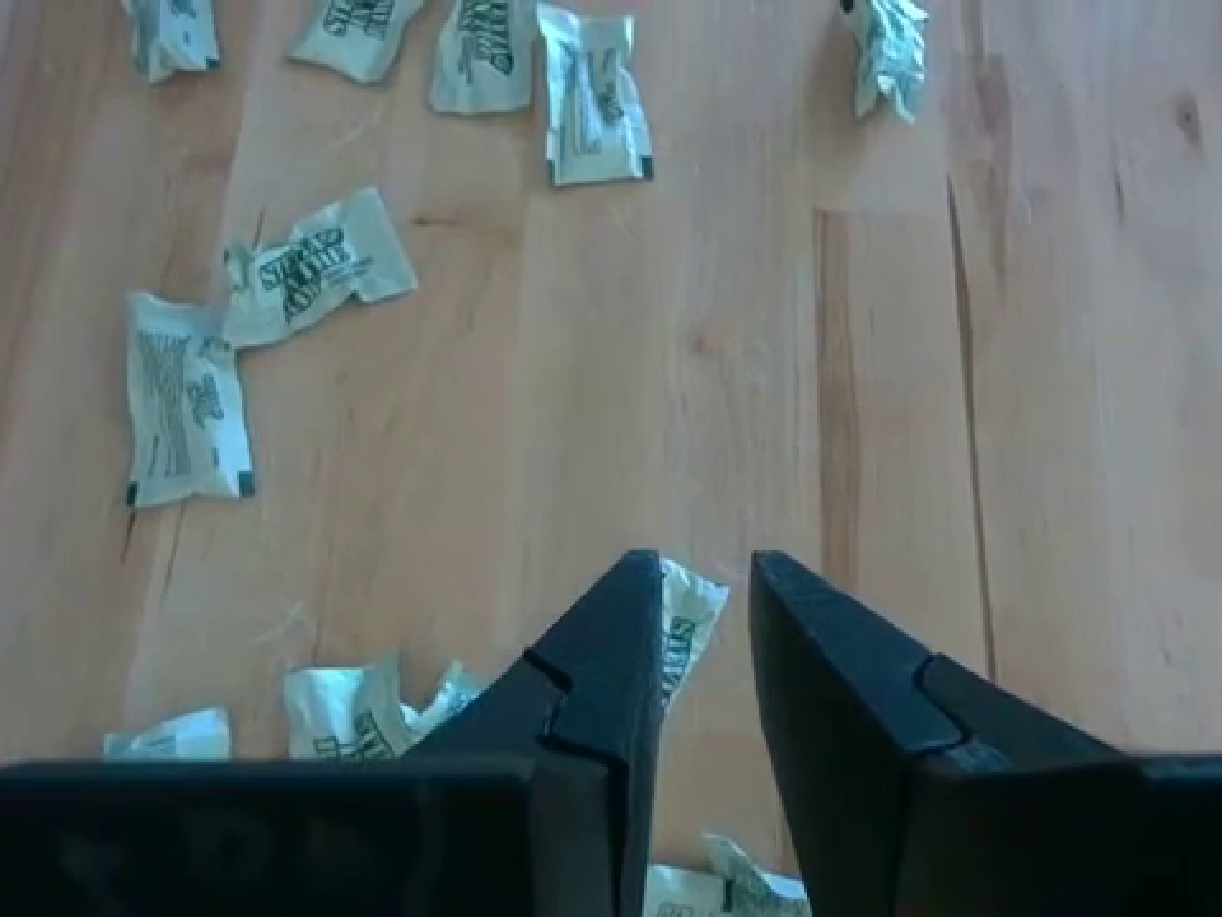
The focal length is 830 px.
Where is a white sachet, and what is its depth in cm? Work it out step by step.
Position in the image: (187, 419)
Edge pixels: (190, 306), (190, 495)
Span in pixels = 495 - 306 = 189 px
Actual span ≈ 5.3 cm
Distance = focal length × actual span / span in pixels = 830 × 5.3 / 189 = 23.3 cm
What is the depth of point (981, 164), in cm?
26.2
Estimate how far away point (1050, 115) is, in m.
0.269
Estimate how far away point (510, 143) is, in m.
0.254
